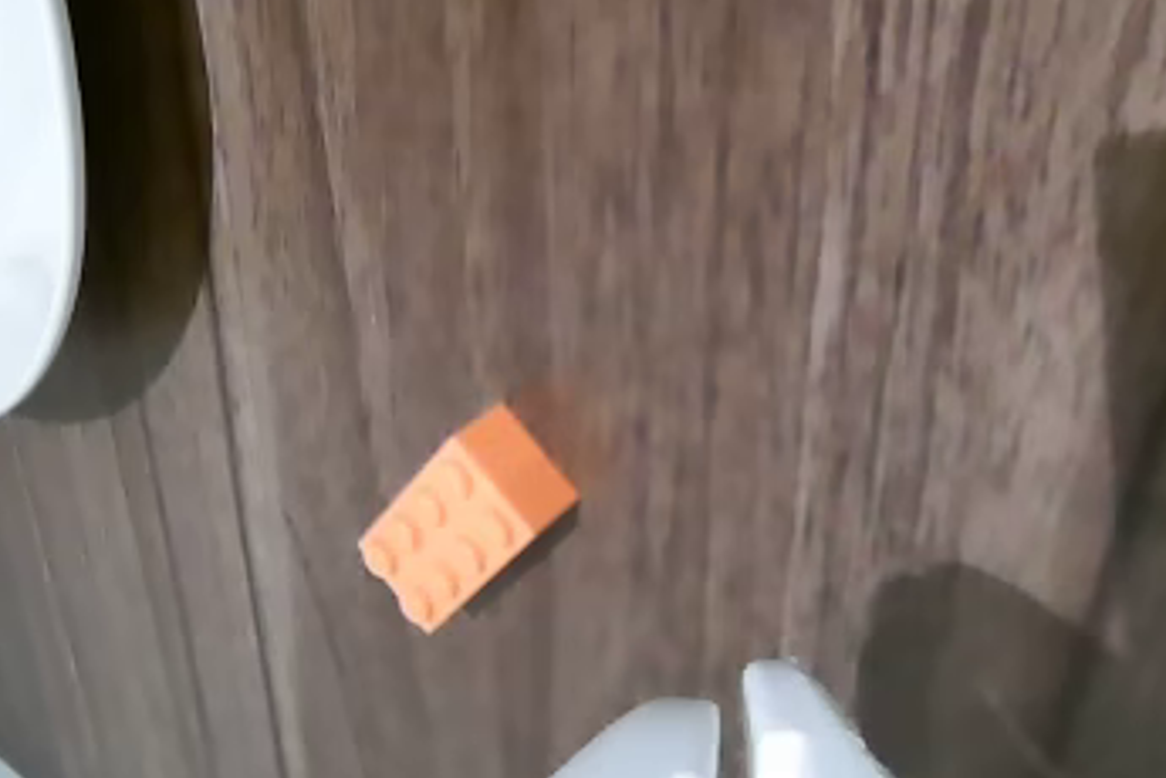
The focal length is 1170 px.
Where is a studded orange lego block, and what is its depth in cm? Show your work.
Location: (491, 488)
Endpoints: (423, 475), (504, 565)
Span in the image = √((504 - 423)² + (565 - 475)²) = 121 px
Real span ≈ 1.5 cm
Depth = focal length · real span / span in the image = 1170 · 1.5 / 121 = 14.5 cm
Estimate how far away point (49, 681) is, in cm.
25.9
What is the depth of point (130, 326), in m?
0.19
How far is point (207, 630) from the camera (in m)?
0.21
